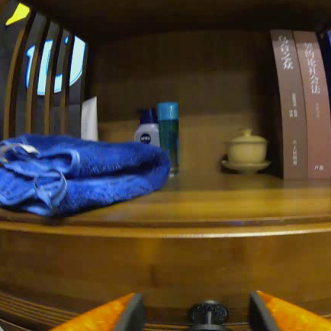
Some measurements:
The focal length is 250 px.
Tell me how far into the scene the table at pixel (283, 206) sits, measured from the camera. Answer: 6.5 inches.
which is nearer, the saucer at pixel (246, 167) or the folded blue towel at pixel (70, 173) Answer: The folded blue towel.
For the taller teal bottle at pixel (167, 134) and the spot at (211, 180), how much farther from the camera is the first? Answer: 3.1 inches.
